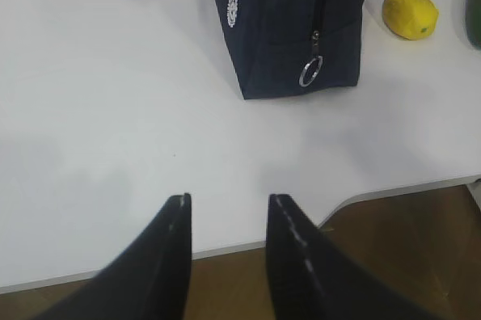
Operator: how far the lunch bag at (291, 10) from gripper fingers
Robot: 9.0 inches
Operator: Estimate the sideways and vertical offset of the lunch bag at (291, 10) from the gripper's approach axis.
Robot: right: 1.9 inches, then up: 1.7 inches
